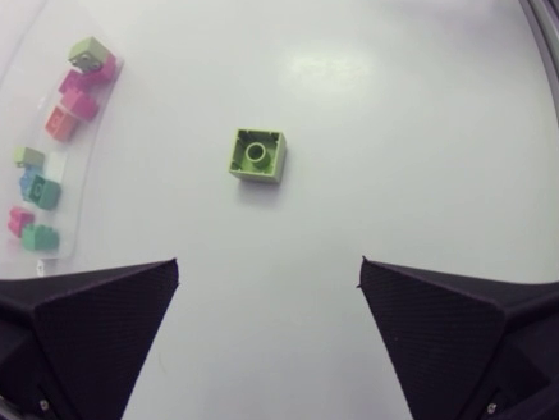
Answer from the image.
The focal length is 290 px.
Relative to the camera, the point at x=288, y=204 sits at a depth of 20.1 centimetres.
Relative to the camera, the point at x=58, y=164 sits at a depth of 20.5 centimetres.
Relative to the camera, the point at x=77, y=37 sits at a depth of 17.9 centimetres.
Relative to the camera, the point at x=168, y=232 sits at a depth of 21.5 centimetres.
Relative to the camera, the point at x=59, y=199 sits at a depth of 21.4 centimetres.
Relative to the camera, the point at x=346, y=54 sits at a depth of 20.8 centimetres.
